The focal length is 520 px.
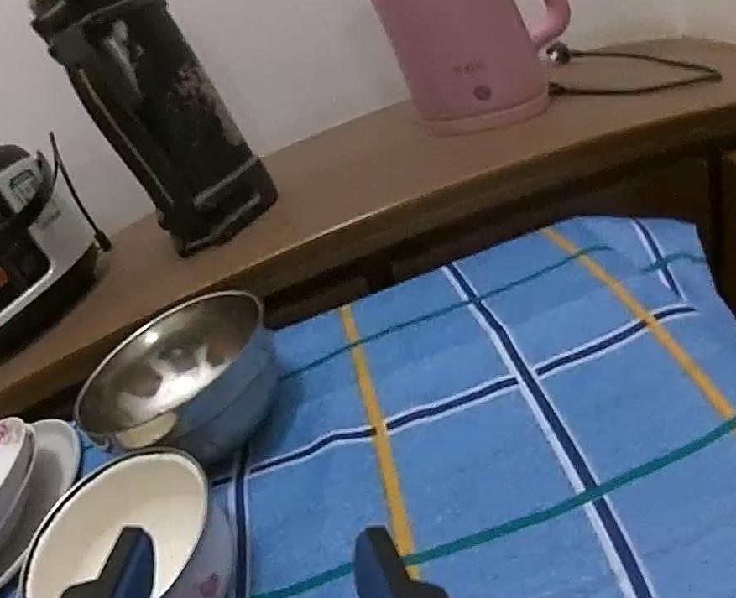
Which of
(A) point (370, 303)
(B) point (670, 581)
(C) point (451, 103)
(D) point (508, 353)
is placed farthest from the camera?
(C) point (451, 103)

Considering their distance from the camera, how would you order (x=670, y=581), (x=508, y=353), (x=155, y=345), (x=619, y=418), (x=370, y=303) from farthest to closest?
(x=370, y=303) > (x=155, y=345) > (x=508, y=353) > (x=619, y=418) > (x=670, y=581)

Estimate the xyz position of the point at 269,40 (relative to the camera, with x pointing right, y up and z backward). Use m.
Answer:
(-0.114, 0.371, -0.655)

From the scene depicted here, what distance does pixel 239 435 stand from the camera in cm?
25.7

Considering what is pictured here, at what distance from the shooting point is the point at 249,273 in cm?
37.3

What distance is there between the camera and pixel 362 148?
54.3 centimetres

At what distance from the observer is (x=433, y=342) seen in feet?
0.964

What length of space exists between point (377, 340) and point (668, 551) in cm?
20.8

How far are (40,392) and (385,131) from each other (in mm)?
461

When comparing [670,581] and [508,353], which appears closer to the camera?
[670,581]

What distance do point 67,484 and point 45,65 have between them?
2.052ft

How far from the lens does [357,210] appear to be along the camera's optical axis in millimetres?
386

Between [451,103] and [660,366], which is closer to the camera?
[660,366]

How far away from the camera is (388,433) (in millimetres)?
247

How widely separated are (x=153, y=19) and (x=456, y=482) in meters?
0.424

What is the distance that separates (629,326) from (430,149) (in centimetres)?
26.6

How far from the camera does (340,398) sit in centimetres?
28.0

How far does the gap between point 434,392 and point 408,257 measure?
155mm

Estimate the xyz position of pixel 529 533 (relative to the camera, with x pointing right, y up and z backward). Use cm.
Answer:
(6.7, -8.5, -17.8)

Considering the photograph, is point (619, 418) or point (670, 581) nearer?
point (670, 581)

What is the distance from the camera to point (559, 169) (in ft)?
1.220

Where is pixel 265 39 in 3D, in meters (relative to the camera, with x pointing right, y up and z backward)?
(-0.119, 0.373, -0.652)

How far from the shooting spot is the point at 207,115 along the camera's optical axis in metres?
0.422
